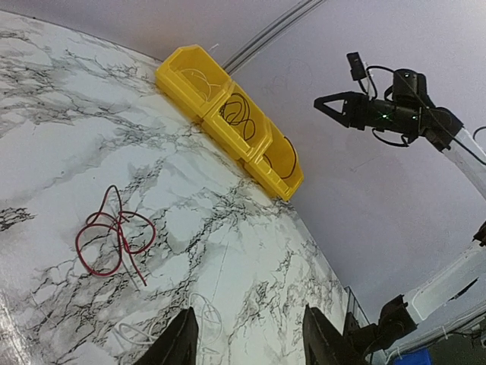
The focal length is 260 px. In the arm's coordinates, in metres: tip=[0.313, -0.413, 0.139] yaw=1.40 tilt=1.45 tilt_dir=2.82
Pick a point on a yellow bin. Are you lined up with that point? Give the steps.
Yellow bin: at (191, 95)
Where the gripper would land if lowered vertically: (116, 355)
Error right in the image ≈ -0.051 m, ignoring height (the point only appears right of the landing spot because of the viewpoint)
Error up in the image ≈ 0.392 m
Image right, in the arm's axes = (cos(yaw), sin(yaw)) = (cos(1.40), sin(1.40)) = (0.170, 0.985)
Image up, in the arm's axes = (-sin(yaw), cos(yaw)) = (-0.985, 0.170)
Move = error right × image right + error up × image up = -0.051 × (0.170, 0.985) + 0.392 × (-0.985, 0.170) = (-0.395, 0.016) m
Target = tip + move = (0.313, -0.413) + (-0.395, 0.016) = (-0.082, -0.397) m
Distance to move = √((-0.395)² + 0.016²) = 0.395 m
Lined up (within 0.02 m)? 0.395 ≥ 0.02, so no
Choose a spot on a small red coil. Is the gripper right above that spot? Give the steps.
Small red coil: at (117, 222)
Where the gripper would land if lowered vertically: (116, 355)
Error right in the image ≈ -0.040 m
Error up in the image ≈ 0.110 m
Image right, in the arm's axes = (cos(yaw), sin(yaw)) = (cos(1.40), sin(1.40)) = (0.170, 0.985)
Image up, in the arm's axes = (-sin(yaw), cos(yaw)) = (-0.985, 0.170)
Move = error right × image right + error up × image up = -0.040 × (0.170, 0.985) + 0.110 × (-0.985, 0.170) = (-0.115, -0.021) m
Target = tip + move = (0.313, -0.413) + (-0.115, -0.021) = (0.198, -0.434) m
Distance to move = √((-0.115)² + (-0.021)²) = 0.117 m
Lined up (within 0.02 m)? 0.117 ≥ 0.02, so no
